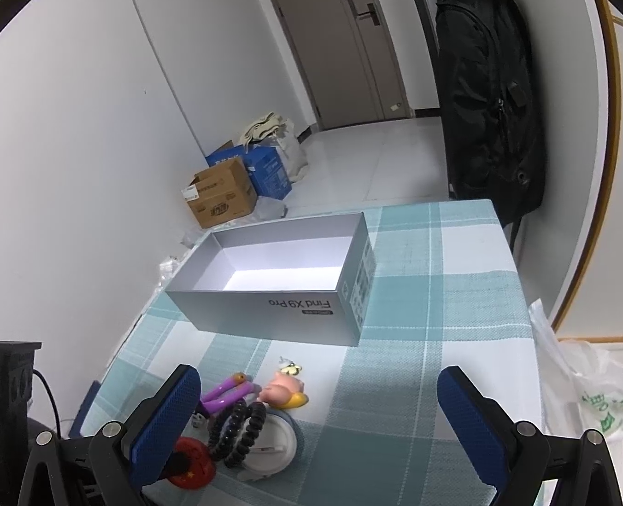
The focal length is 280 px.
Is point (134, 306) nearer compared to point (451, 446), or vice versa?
point (451, 446)

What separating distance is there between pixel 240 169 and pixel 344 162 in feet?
2.44

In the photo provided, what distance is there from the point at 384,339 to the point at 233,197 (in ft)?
3.50

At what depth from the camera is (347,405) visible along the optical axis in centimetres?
17.4

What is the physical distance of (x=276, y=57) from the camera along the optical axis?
6.525 feet

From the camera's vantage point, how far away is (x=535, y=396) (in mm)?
123

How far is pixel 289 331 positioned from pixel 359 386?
0.241 ft

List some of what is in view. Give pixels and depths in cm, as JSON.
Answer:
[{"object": "red badge", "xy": [196, 464], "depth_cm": 14.8}, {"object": "silver open cardboard box", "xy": [267, 306], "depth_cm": 20.9}]

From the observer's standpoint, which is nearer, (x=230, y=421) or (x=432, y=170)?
(x=230, y=421)

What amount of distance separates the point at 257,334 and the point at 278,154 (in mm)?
1359

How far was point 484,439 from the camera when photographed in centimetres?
5.6

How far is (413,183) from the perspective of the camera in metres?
1.25

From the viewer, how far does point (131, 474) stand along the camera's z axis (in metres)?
0.04

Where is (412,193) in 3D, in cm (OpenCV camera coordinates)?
(43.8, -27.1, 118.1)

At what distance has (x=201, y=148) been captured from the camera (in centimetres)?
133.2

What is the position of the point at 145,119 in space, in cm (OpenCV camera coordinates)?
(-72.6, -60.8, 99.8)

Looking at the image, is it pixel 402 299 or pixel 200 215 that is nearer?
pixel 402 299

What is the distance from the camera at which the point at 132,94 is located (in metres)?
0.91
